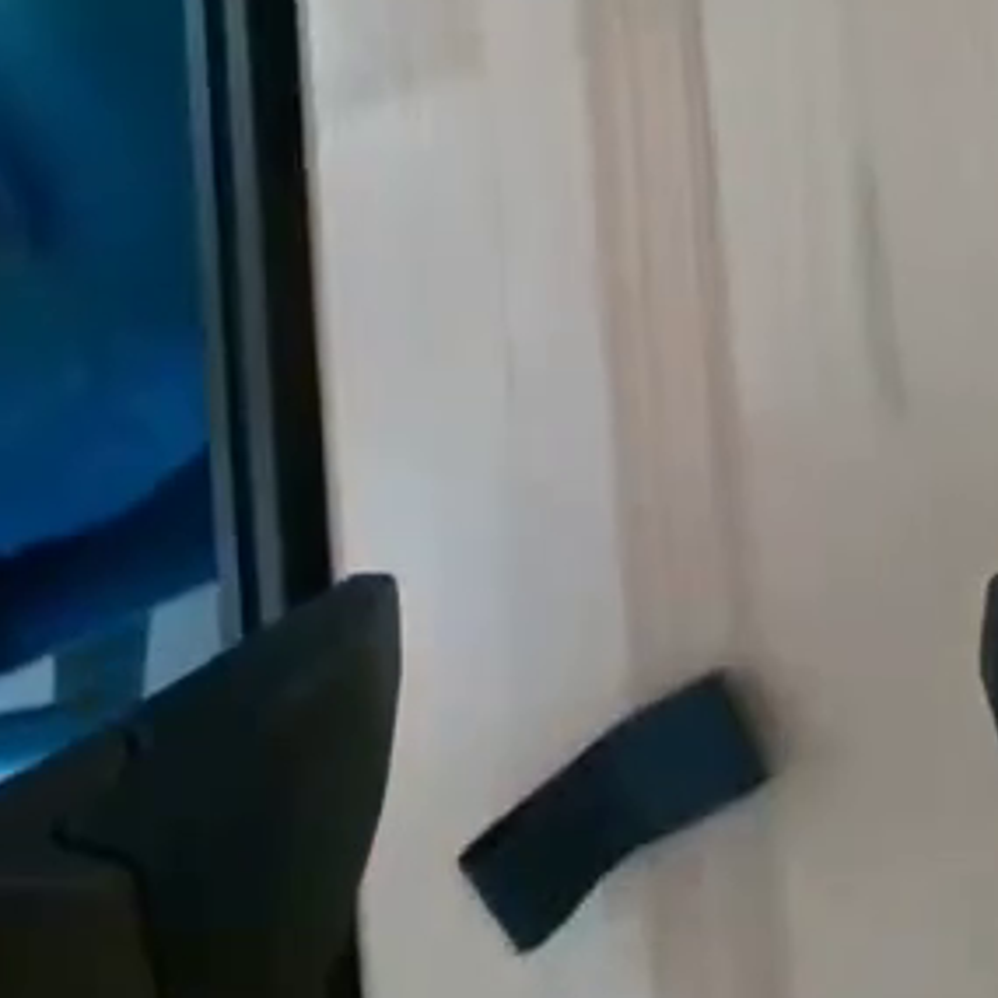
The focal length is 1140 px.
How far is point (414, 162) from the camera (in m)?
0.232
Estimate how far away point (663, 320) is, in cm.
20.4
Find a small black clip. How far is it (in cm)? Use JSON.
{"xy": [611, 807], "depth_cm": 19.3}
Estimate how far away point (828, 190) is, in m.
0.190
